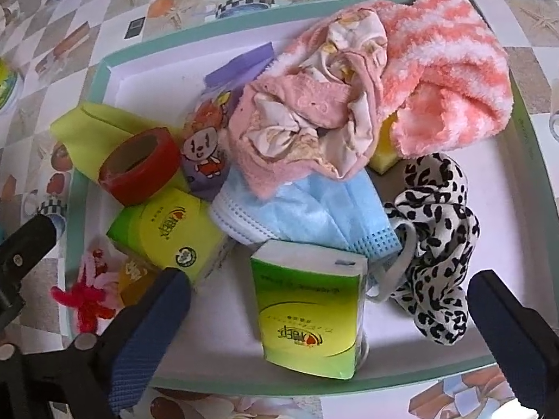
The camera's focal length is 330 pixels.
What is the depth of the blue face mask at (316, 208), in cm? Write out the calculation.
Real span: about 7.8 cm
Edges: (216, 195), (387, 218)
Span in the image = sqrt((387 - 216)^2 + (218 - 195)^2) = 173 px
Distance from the camera = focal length * real span / span in the image = 330 * 7.8 / 173 = 14.9 cm
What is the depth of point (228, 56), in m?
0.234
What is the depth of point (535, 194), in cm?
16.8
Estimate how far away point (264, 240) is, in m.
0.149
